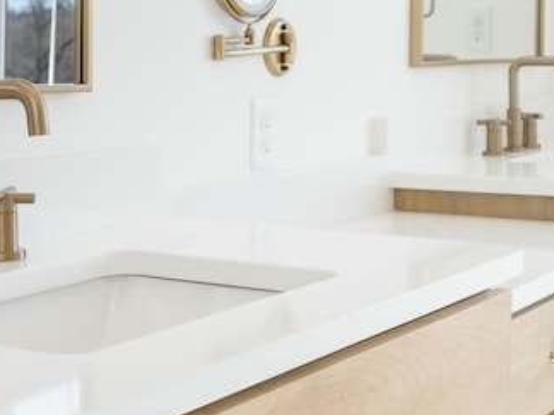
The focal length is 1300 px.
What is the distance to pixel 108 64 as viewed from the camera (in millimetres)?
1612

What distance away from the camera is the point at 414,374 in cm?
116

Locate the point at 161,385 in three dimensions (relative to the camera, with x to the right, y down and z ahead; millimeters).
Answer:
(-75, 116, 847)

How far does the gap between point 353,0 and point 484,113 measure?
585mm

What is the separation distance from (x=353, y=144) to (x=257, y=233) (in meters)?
0.71

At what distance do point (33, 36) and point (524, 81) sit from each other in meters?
1.61

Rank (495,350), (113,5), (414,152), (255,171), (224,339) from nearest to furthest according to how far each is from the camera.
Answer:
(224,339) → (495,350) → (113,5) → (255,171) → (414,152)

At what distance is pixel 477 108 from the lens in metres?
2.59

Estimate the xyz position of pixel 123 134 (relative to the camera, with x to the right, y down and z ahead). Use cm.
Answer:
(-19, -9, 165)

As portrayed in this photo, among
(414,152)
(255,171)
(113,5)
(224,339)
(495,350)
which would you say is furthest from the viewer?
(414,152)

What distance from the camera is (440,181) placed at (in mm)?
2192

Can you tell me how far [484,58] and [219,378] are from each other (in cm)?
183

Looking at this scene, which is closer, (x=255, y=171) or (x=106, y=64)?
(x=106, y=64)

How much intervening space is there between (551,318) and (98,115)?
0.62 meters

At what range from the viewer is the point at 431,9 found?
2.40 metres

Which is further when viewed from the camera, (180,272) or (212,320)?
(180,272)

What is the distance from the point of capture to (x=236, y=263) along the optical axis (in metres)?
1.29

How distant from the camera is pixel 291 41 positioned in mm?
1950

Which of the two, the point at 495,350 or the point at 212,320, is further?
the point at 495,350

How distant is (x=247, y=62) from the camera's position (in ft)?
6.15

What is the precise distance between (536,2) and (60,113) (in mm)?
1668

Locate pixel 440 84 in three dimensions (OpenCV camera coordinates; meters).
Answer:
(0.31, -0.23, 2.46)

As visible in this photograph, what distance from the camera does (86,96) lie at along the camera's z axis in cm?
158
